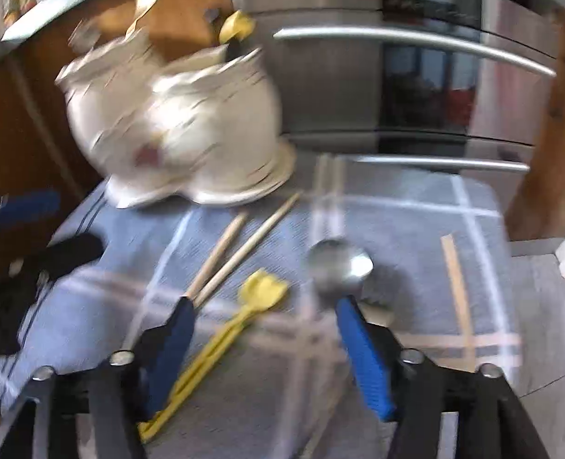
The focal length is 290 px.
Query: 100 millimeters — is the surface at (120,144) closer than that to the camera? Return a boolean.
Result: False
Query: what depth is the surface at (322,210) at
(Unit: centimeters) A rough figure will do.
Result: 23 centimeters.
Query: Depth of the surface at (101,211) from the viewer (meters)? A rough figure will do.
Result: 0.26 meters.
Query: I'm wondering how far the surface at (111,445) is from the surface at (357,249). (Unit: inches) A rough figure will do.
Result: 7 inches.
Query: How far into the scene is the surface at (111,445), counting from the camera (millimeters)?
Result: 39 millimeters.
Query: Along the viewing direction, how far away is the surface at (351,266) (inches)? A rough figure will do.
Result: 7 inches.
